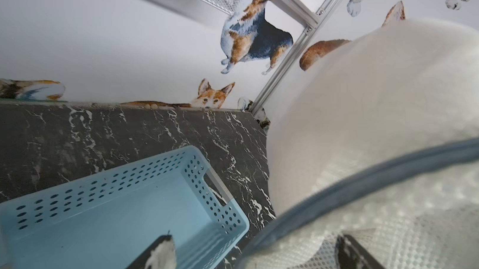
Query: How far apart are the jaw tips and the blue basket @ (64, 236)? Answer in a sentence.
Result: The gap from the gripper tips to the blue basket is around 0.354 metres.
